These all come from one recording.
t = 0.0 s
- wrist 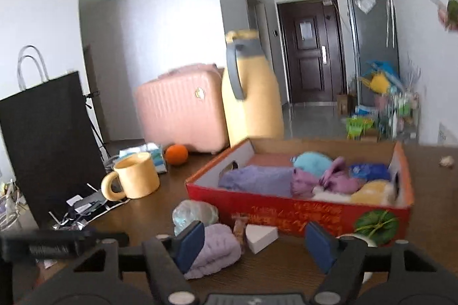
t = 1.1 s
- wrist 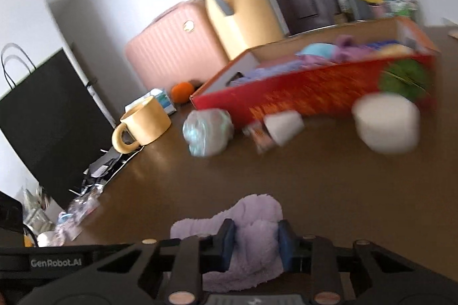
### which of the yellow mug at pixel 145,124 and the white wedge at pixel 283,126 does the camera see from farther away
The yellow mug, it's more distant.

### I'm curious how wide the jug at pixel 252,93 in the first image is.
It's about 0.131m across.

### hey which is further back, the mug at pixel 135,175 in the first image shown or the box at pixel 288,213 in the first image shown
The mug is more distant.

